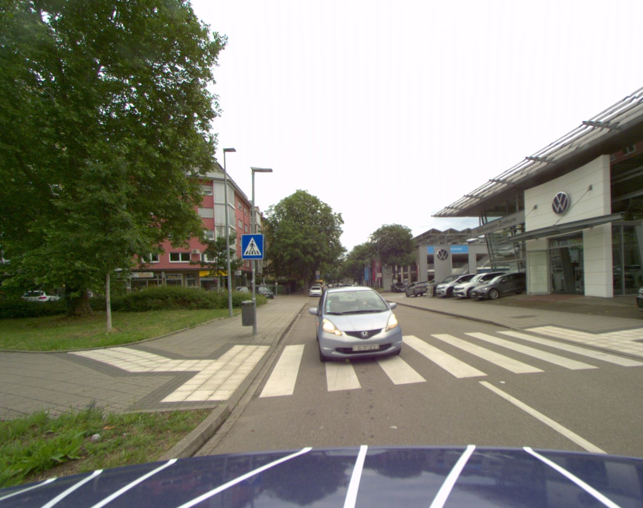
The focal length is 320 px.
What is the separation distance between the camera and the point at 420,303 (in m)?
21.9

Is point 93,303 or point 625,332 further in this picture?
point 93,303

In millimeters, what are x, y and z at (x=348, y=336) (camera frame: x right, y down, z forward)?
(540, 1562, 5877)

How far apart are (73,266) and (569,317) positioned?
18160mm

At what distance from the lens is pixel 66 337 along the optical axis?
11564 millimetres

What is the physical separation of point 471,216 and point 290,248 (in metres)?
24.9

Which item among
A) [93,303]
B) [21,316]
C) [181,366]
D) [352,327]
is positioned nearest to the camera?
[352,327]

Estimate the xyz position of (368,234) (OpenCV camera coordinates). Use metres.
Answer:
(8.05, -3.10, 52.55)

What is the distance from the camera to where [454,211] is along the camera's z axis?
85.2ft

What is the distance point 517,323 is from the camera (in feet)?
32.4

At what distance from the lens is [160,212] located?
57.9 ft

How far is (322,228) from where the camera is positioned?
51179mm

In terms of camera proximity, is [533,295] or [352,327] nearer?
[352,327]

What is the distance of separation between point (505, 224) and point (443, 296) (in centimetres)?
760

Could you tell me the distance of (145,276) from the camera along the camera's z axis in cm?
4013

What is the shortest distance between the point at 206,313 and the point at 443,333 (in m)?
14.3

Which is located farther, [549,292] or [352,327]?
[549,292]

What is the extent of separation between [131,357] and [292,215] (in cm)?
4383

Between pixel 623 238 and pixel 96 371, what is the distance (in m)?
18.7

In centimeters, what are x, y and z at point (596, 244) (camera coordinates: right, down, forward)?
(1217, -47, 1261)

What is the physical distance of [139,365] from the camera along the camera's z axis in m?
7.21

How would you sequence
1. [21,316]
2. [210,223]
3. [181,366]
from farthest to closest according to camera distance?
[210,223]
[21,316]
[181,366]

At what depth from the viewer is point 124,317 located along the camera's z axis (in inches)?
734
